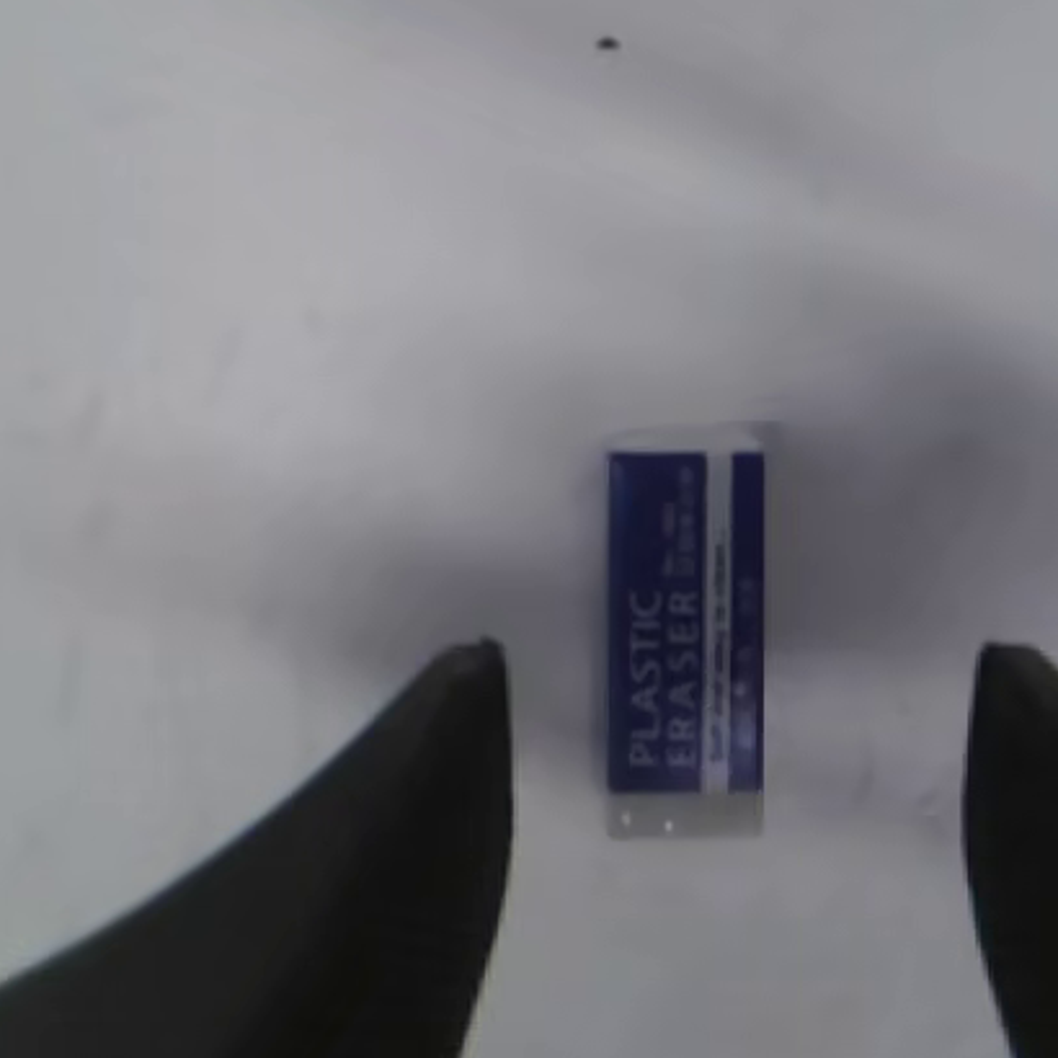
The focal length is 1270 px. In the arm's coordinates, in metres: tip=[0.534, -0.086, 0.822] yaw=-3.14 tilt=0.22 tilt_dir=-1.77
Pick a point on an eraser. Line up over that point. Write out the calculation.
Eraser: at (690, 625)
Spot straight below the gripper: (720, 642)
Gap right in the image ≈ -0.004 m
Gap up in the image ≈ 0.002 m
Image right, in the arm's axes = (cos(yaw), sin(yaw)) = (cos(-3.14), sin(-3.14)) = (-1.000, -0.002)
Image up, in the arm's axes = (-sin(yaw), cos(yaw)) = (0.002, -1.000)
Move = gap right × image right + gap up × image up = -0.004 × (-1.000, -0.002) + 0.002 × (0.002, -1.000) = (0.004, -0.002) m
Target = tip + move = (0.534, -0.086) + (0.004, -0.002) = (0.538, -0.088) m
Distance to move = √(0.004² + (-0.002)²) = 0.004 m
Lined up before moving (within 0.02 m)? 0.004 < 0.02, so yes
